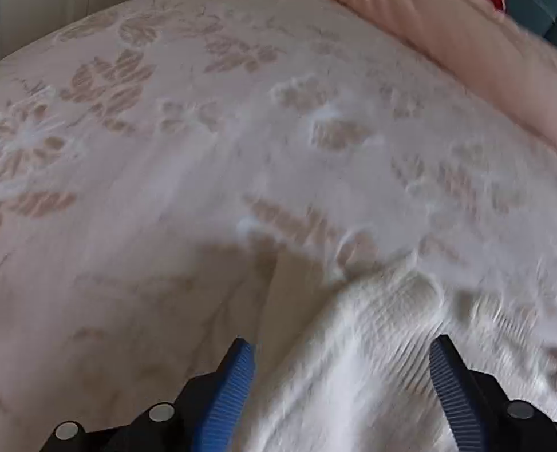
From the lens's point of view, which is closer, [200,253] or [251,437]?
[251,437]

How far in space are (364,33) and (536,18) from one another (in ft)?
3.94

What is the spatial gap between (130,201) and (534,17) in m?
1.73

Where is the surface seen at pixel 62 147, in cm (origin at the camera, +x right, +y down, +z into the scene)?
(-16.9, -6.2, 23.0)

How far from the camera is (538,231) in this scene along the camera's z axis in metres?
0.41

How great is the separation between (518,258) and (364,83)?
12.14 inches

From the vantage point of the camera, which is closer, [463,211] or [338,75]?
[463,211]

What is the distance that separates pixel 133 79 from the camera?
298mm

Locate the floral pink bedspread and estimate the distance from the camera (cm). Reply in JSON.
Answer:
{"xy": [142, 153], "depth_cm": 25.4}

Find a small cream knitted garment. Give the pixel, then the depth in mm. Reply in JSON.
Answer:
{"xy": [371, 393], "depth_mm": 193}

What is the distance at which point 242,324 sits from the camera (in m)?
0.21

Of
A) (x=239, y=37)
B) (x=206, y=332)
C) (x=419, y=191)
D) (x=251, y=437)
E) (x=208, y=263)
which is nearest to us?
(x=251, y=437)

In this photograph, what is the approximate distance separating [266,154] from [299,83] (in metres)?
0.14

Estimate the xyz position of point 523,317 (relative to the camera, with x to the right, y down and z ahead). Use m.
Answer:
(0.251, 0.093, 0.292)

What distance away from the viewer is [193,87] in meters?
0.32

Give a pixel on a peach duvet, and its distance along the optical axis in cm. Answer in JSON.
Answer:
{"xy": [485, 55], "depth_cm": 62.3}

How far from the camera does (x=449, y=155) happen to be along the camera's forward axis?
421mm

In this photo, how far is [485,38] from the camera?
61.3 centimetres

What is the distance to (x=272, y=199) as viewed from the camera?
0.27 metres

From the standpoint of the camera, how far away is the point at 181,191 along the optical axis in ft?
0.81
